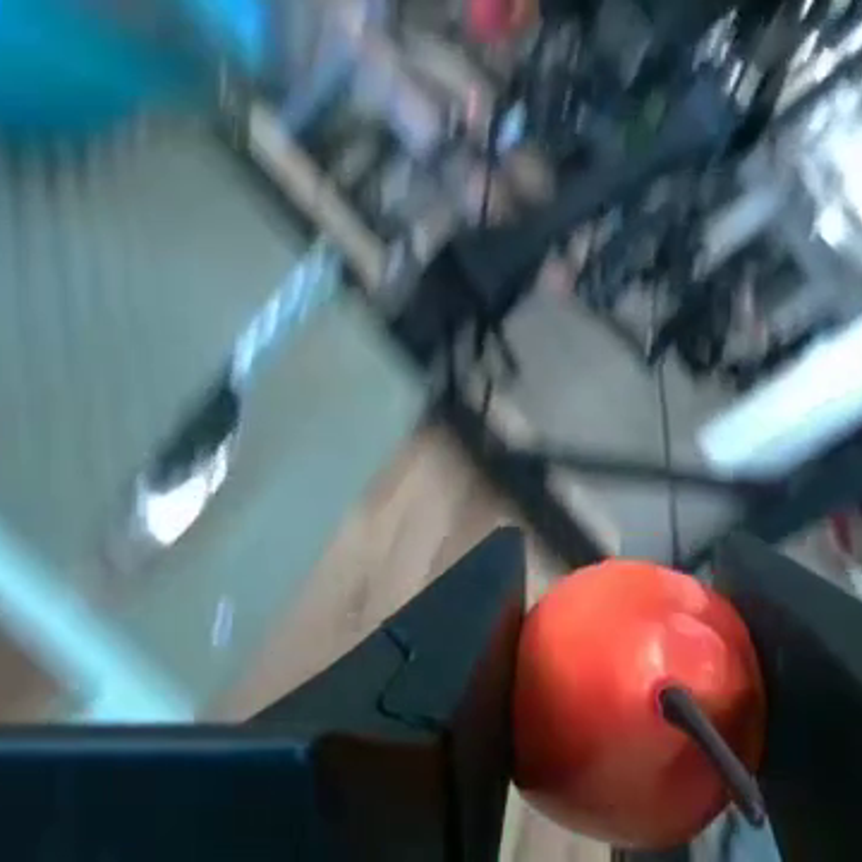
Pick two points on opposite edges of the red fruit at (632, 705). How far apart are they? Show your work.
Physical size ~ 2.6 cm
Edges: (516, 705), (762, 705)
Size in pixels = 762 - 516 = 246 px
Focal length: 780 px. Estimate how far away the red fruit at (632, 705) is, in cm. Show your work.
Depth = focal length * physical size / size in pixels = 780 * 2.6 / 246 = 8.2 cm
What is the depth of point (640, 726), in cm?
7.5
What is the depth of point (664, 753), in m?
0.07
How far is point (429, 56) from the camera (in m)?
1.95
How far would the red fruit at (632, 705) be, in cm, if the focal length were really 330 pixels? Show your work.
Depth = focal length * physical size / size in pixels = 330 * 2.6 / 246 = 3.5 cm
